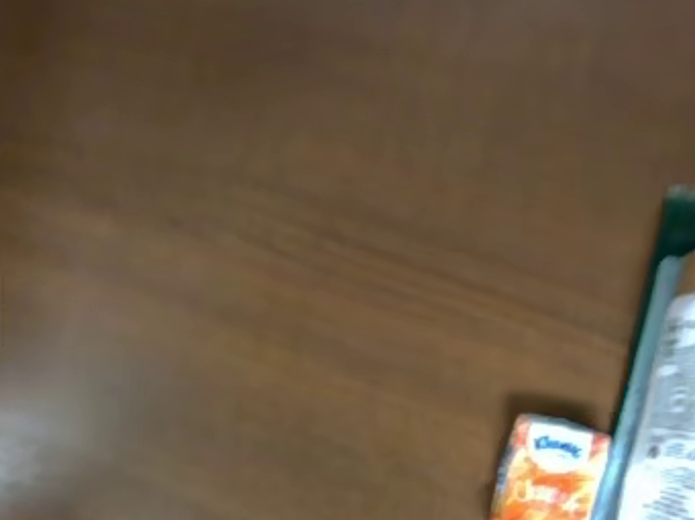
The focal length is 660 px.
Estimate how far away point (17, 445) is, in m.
0.48
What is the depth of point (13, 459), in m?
0.48
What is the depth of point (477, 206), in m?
0.43
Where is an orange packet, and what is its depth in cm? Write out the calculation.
Pixel: (555, 459)
Edges: (500, 474), (594, 501)
Span in pixels = sqrt((594 - 500)^2 + (501 - 474)^2) = 98 px
True span ≈ 5.3 cm
Distance from the camera = focal length * true span / span in pixels = 660 * 5.3 / 98 = 35.7 cm
